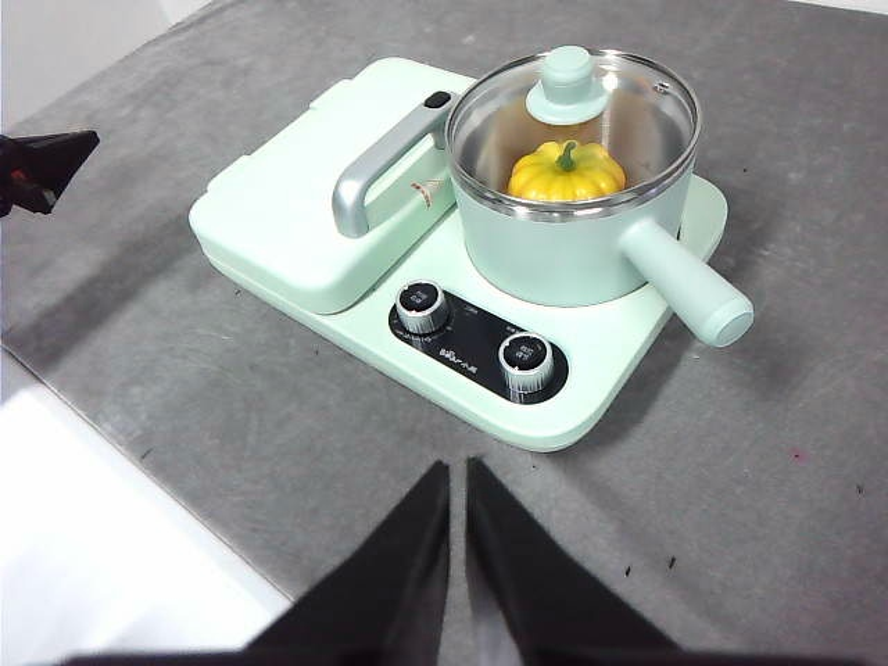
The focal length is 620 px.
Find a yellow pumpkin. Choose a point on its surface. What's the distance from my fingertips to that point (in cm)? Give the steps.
Where the fingertips would meet: pixel (460, 481), depth ~ 12.3 cm
Yellow pumpkin: pixel (562, 172), depth ~ 42.3 cm
Ahead = object depth - fingertip depth = 42.3 - 12.3 = 30.0 cm
Right of the fingertips ~ 7.2 cm
Down from the fingertips ~ -13.7 cm
Straight-line distance = sqrt(ahead**2 + right**2 + down**2) = sqrt(30.0**2 + 7.2**2 + (-13.7)**2) = 33.8 cm
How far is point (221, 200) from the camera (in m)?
0.482
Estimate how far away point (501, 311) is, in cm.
42.5
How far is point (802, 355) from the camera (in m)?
0.433
